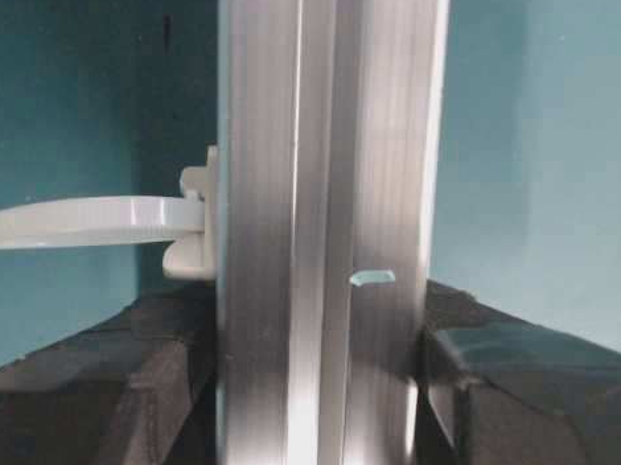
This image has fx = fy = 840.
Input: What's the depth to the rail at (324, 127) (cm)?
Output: approximately 11.1 centimeters
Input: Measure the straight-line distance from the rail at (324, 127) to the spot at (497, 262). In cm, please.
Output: approximately 7.5 centimeters
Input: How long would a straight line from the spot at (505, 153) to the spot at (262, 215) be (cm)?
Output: approximately 7.3 centimeters
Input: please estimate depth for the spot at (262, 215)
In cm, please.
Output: approximately 11.3 centimeters
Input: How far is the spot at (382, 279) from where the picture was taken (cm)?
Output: approximately 11.6 centimeters
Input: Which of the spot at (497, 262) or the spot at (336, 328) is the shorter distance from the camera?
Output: the spot at (336, 328)
